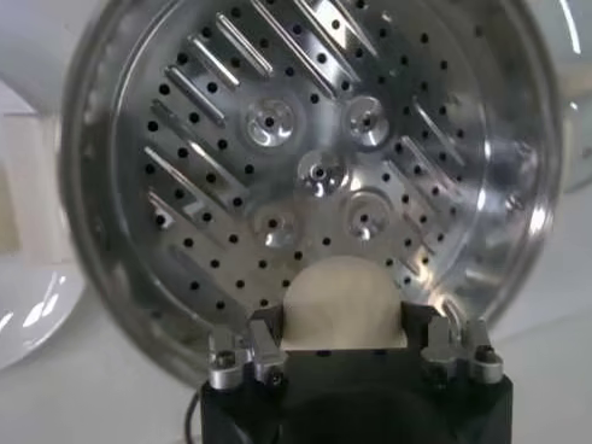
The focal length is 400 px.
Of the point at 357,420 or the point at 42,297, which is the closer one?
the point at 357,420

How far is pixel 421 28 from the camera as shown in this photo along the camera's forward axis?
0.28 meters

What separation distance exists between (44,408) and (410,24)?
53.1 cm

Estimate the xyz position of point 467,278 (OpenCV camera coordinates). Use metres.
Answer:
(0.137, 0.045, 0.304)

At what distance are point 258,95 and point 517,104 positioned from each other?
177mm

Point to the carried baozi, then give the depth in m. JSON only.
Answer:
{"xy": [341, 308], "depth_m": 0.227}

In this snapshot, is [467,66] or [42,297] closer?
[467,66]

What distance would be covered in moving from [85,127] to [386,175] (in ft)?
0.65

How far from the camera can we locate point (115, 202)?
0.882ft

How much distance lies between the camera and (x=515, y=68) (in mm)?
245

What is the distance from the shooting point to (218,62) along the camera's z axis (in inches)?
10.61

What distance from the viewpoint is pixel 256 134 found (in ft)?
0.93

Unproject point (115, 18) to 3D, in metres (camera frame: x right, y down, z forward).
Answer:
(-0.084, -0.094, 0.194)

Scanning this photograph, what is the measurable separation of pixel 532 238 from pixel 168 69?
27.0 cm

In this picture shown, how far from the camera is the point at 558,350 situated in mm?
516

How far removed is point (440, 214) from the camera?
0.32m

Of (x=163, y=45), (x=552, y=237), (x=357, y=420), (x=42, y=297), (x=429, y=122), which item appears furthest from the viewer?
(x=552, y=237)

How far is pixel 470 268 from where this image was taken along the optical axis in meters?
0.30
